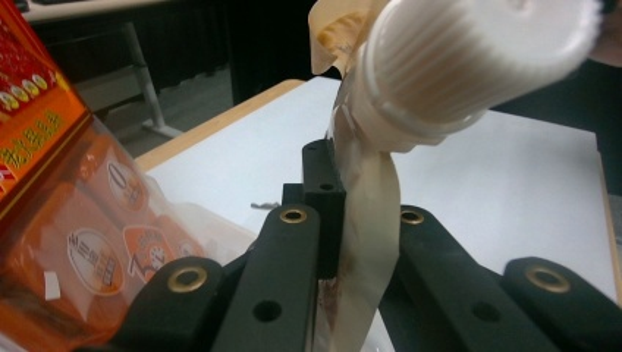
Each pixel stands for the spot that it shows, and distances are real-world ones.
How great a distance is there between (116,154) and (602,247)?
17.27 inches

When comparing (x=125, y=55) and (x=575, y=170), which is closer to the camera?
(x=575, y=170)

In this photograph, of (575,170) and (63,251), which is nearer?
(63,251)

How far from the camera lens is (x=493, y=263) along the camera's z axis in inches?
11.78

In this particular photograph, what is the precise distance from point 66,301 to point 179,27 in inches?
100.39

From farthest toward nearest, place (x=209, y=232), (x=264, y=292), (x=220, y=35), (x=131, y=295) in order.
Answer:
1. (x=220, y=35)
2. (x=209, y=232)
3. (x=131, y=295)
4. (x=264, y=292)

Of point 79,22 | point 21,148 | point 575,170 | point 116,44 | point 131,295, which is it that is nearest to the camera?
point 21,148

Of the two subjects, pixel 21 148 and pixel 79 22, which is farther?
pixel 79 22

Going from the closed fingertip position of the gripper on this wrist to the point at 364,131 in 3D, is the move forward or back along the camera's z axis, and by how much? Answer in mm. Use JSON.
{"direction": "back", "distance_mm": 36}

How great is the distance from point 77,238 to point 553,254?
1.257ft

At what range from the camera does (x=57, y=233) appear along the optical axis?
13.6 centimetres

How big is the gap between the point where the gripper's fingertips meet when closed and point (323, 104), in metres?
0.499

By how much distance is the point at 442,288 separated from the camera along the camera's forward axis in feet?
0.182

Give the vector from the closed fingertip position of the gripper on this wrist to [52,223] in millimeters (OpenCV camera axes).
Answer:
(-115, 25, 27)

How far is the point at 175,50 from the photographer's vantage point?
2.291 metres

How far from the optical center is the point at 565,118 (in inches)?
22.29

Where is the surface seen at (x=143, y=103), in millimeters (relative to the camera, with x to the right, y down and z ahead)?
(-1144, -497, 2161)

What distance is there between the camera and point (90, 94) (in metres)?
1.539

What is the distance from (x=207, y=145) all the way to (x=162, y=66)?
2.109 metres

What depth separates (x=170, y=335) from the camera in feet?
0.154

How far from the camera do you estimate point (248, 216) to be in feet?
1.166

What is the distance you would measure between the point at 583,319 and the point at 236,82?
1.690 m

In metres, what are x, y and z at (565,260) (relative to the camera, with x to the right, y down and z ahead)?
(0.243, 0.080, 0.301)

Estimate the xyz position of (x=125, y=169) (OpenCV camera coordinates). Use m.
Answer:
(-0.125, -0.005, 0.213)

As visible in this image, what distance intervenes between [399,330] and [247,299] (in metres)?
0.040

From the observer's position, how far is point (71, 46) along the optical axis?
164.9 centimetres

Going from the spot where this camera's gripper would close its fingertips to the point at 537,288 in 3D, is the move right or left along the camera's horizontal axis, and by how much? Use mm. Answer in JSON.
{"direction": "right", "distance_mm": 36}
